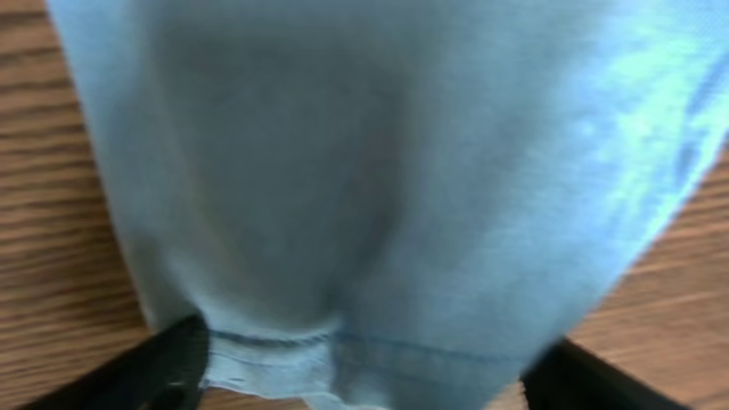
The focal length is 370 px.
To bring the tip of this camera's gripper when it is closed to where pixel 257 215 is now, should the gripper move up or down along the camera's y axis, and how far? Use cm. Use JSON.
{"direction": "up", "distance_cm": 3.2}

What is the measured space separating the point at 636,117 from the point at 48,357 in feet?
0.503

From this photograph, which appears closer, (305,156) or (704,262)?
(305,156)

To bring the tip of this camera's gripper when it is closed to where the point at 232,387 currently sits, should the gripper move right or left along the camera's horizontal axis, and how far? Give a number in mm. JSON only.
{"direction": "left", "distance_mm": 36}

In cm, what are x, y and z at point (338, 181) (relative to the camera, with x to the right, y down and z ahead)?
(-0.6, -0.5, 7.9)

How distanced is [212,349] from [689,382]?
0.147 meters

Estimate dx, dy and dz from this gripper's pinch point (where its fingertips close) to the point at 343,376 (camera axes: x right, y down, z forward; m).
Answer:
(-0.005, 0.013, 0.005)

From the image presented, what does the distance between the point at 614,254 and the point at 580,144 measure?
3.5 cm

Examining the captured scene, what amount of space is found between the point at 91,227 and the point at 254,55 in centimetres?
5.5

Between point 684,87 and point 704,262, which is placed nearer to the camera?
point 684,87

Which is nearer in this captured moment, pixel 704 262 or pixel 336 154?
pixel 336 154

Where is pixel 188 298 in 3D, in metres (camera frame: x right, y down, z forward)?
(-0.044, 0.023, 0.091)

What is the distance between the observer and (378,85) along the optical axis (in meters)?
0.071

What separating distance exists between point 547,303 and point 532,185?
0.114 ft

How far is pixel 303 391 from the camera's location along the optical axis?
103 mm

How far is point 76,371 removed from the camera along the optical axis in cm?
9.9

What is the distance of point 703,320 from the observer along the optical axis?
107 mm

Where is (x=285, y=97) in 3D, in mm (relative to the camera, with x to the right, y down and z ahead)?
(-15, -21, 71)

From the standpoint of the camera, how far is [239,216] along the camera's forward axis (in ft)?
0.268

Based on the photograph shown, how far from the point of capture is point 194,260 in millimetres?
86

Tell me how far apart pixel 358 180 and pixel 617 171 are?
58mm

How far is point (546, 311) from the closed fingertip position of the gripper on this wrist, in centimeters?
4.8

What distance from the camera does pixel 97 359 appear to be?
9.9 centimetres

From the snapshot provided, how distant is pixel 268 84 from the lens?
70 millimetres

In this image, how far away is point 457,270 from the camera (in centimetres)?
8.6
